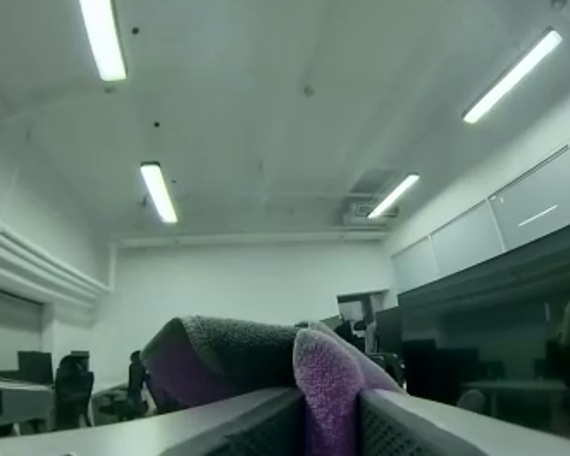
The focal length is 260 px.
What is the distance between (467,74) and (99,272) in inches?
238.03

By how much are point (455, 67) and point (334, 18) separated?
162.5 centimetres

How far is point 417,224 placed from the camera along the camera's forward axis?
4.436 m

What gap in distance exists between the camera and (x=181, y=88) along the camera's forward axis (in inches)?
104.07

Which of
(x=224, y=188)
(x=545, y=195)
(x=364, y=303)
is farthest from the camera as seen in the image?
(x=364, y=303)

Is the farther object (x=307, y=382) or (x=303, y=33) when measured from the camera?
(x=303, y=33)

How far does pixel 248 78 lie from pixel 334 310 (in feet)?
13.350

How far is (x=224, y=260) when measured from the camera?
4.709 meters

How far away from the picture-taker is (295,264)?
16.355 feet

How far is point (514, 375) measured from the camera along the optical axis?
1.040 feet

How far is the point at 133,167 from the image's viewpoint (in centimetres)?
349.9

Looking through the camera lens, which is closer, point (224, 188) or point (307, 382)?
point (307, 382)

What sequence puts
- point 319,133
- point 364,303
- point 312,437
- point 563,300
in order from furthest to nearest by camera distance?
point 364,303 → point 319,133 → point 563,300 → point 312,437

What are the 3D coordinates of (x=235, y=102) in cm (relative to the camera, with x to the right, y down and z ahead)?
(-59.5, -143.9, 293.2)

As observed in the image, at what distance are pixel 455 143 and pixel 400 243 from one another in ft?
7.385

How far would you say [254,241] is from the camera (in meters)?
4.898

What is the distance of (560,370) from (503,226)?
344.3cm

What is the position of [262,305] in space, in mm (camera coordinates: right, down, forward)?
(-419, 1364, 4531)

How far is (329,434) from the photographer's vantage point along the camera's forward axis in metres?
0.080

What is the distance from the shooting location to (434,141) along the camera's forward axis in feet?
12.268

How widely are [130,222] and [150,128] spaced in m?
2.020

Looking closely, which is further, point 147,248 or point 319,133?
point 147,248

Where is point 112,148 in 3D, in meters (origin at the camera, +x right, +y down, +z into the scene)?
(-2.210, -1.036, 3.128)
